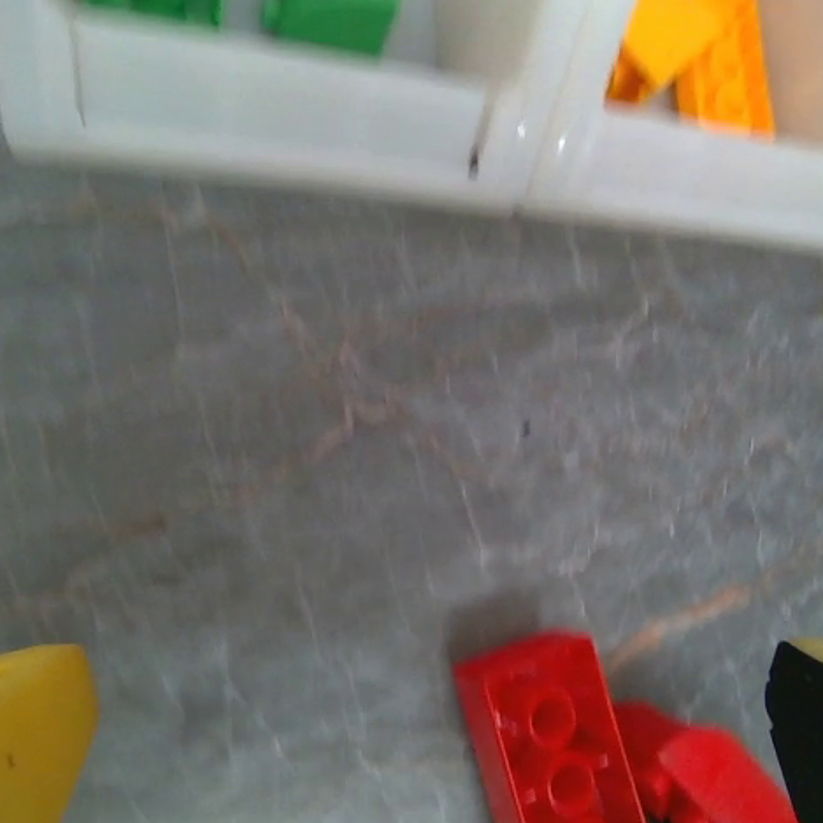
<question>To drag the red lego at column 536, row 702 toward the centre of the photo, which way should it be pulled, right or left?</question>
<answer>left</answer>
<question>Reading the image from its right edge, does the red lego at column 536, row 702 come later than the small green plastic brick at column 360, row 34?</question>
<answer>no</answer>
